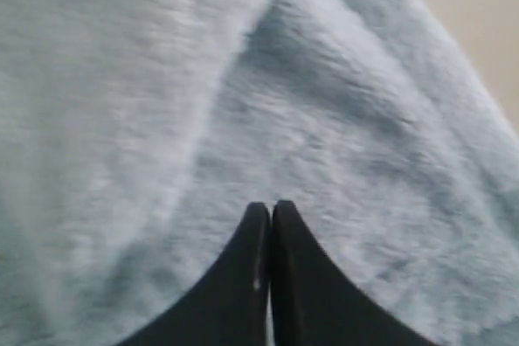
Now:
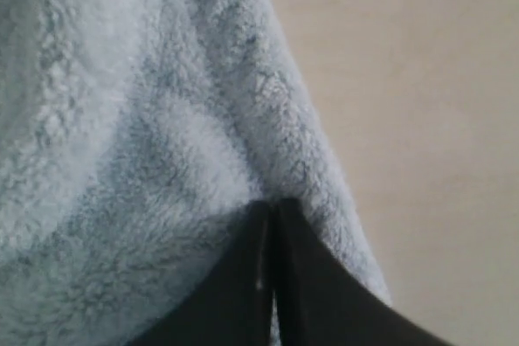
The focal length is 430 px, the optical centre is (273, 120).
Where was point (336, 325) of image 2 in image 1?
on the gripper
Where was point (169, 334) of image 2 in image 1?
on the gripper
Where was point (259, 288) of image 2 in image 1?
on the gripper
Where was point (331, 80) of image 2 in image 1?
out of view
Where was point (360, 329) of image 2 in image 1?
on the gripper
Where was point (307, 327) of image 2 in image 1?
on the gripper
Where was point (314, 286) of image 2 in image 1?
on the gripper
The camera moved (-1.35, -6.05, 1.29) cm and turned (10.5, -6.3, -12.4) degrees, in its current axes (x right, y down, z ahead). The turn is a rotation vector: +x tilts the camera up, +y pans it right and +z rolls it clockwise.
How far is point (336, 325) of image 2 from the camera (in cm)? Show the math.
Match in image 1: it moves with the camera, so can't triangulate
Depth ≈ 6.4 cm
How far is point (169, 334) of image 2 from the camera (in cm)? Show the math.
Match in image 1: it moves with the camera, so can't triangulate
Depth ≈ 6.1 cm
